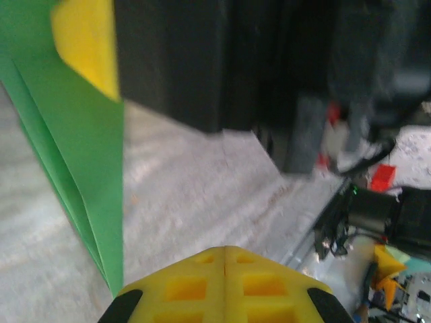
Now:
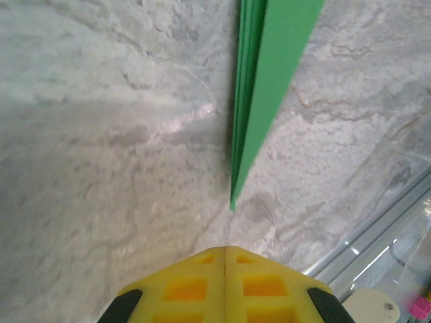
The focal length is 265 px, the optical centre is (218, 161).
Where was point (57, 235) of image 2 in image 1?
out of view
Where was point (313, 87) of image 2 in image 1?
hidden
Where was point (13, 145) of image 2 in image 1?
out of view
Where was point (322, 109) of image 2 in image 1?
hidden
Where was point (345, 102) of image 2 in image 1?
hidden
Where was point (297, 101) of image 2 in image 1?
hidden
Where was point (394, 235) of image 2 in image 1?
hidden
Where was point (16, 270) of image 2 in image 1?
out of view
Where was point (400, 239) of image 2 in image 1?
hidden
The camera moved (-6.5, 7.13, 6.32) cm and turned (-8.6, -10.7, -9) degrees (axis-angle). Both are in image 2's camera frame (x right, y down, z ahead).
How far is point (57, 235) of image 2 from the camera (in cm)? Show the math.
Same point in image 1: out of view, so can't triangulate
Depth by eye ~ 6.8 cm
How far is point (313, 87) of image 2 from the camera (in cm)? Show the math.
Same point in image 1: hidden, so can't triangulate
Depth by eye ~ 10.2 cm
